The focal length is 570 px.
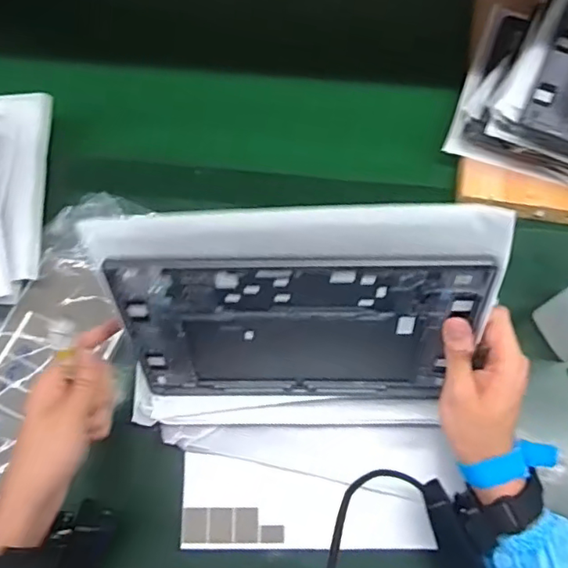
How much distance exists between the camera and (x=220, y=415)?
500 millimetres

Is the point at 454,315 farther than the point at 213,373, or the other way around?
the point at 213,373

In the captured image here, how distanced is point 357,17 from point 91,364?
1.737 ft

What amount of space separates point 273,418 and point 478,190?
0.955ft

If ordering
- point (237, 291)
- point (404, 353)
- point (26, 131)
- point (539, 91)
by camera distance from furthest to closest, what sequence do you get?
1. point (26, 131)
2. point (539, 91)
3. point (404, 353)
4. point (237, 291)

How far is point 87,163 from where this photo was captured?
0.606 metres

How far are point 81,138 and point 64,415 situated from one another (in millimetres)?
309

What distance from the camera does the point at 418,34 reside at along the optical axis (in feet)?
2.360

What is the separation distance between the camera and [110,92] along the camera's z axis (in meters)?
0.600

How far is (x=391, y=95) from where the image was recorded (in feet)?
2.457

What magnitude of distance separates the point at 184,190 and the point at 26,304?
234 mm

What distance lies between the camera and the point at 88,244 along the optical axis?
41.4 centimetres

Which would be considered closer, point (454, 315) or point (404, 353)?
point (454, 315)

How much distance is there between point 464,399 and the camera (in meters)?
0.417

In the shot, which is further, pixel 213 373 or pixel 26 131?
pixel 26 131

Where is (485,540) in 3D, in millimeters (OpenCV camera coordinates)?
(150, 191, 425)

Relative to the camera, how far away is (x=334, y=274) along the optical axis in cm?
37.9

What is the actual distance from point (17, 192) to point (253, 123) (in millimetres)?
292

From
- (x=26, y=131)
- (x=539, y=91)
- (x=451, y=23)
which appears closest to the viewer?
(x=539, y=91)

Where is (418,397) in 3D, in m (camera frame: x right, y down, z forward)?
(0.114, 0.096, 0.479)

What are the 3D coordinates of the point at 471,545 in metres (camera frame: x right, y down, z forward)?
(0.142, 0.198, 0.431)

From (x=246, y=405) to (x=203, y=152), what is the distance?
1.103 feet

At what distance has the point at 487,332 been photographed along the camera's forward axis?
0.403 metres
